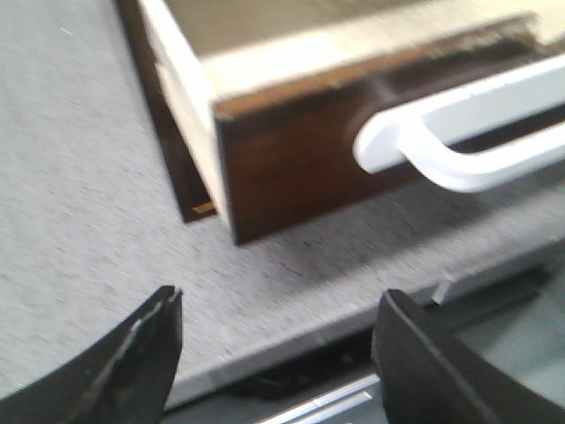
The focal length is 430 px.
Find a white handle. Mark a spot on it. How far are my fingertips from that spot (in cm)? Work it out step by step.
Where the fingertips would meet: at (281, 318), depth ~ 11.6 cm
White handle: at (412, 132), depth ~ 17.4 cm
Ahead = object depth - fingertip depth = 17.4 - 11.6 = 5.8 cm
Right of the fingertips ~ 5.2 cm
Down from the fingertips ~ -5.8 cm
Distance = sqrt(ahead**2 + right**2 + down**2) = sqrt(5.8**2 + 5.2**2 + (-5.8)**2) = 9.7 cm
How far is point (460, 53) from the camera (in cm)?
16.5
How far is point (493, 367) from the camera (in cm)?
7.9
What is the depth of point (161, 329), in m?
0.092
